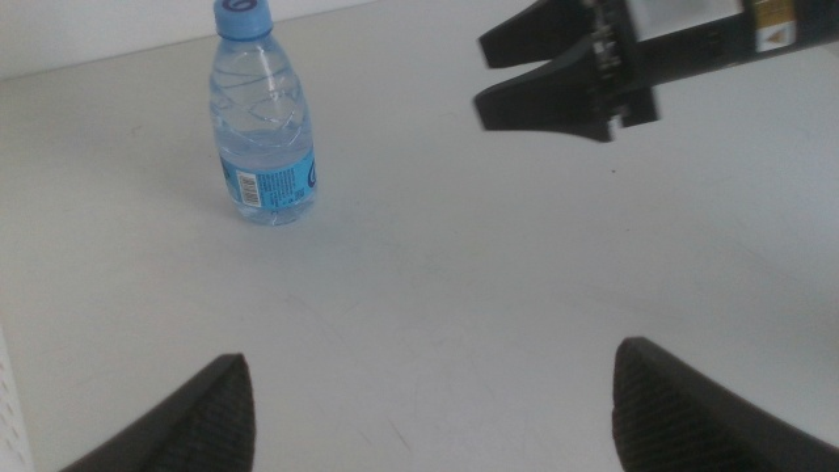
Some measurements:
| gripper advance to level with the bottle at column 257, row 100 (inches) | 11 |
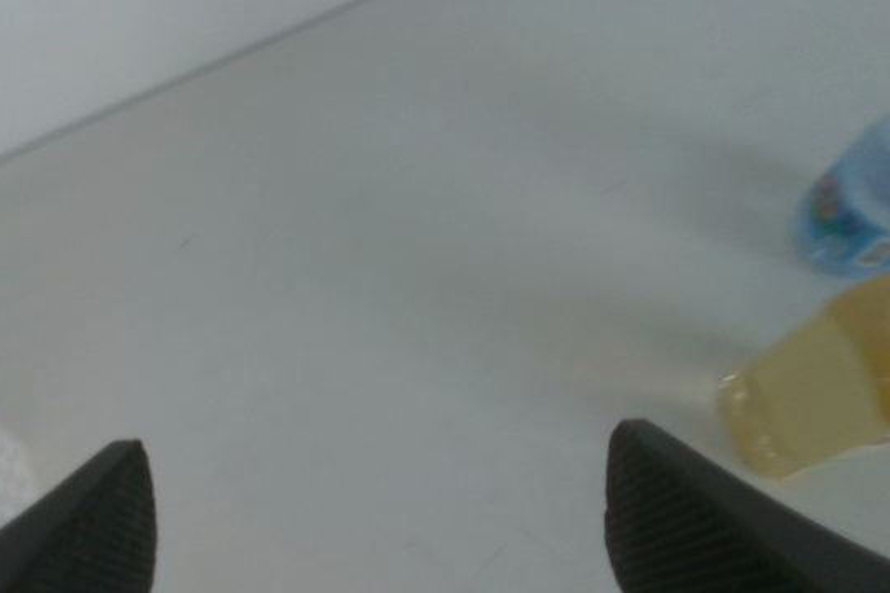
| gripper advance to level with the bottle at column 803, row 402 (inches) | 9 |
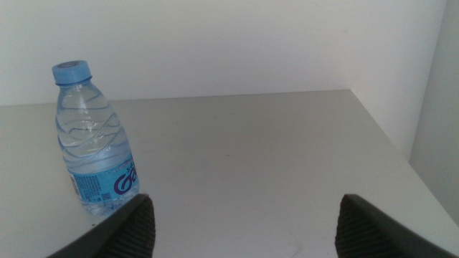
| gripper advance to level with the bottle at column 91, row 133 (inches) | 7 |
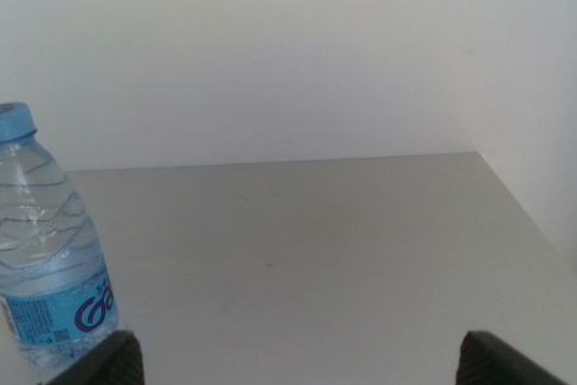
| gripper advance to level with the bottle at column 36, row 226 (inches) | 7 |
